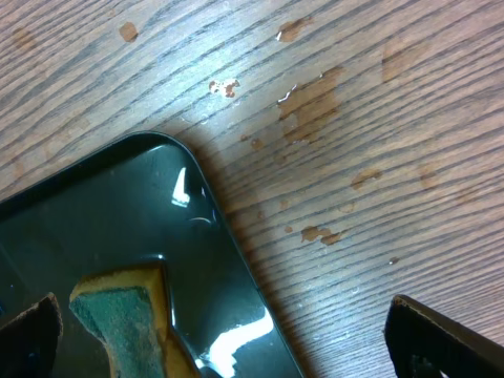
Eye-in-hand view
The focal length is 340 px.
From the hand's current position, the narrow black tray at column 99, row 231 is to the left.
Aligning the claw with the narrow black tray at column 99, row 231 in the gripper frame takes 78mm left and 44mm down.
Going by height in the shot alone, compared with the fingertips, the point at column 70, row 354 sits lower.
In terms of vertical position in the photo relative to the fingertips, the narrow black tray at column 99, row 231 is further up.
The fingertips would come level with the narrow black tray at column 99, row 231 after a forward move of 112mm.
